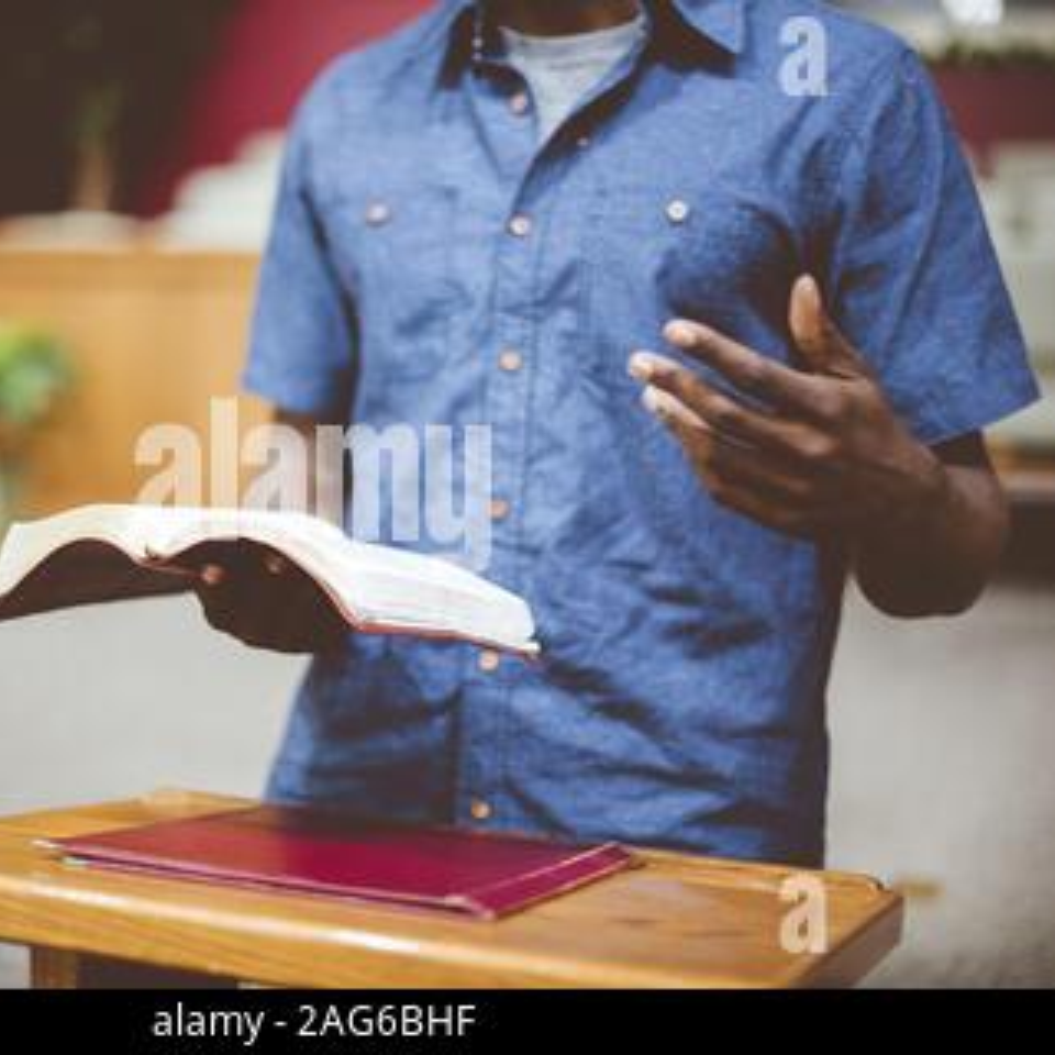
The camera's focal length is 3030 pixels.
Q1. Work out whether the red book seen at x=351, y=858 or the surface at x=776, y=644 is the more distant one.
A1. The surface at x=776, y=644.

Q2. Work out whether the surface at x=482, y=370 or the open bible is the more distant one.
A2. The surface at x=482, y=370.

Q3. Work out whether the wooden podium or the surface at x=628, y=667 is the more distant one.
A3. The surface at x=628, y=667.

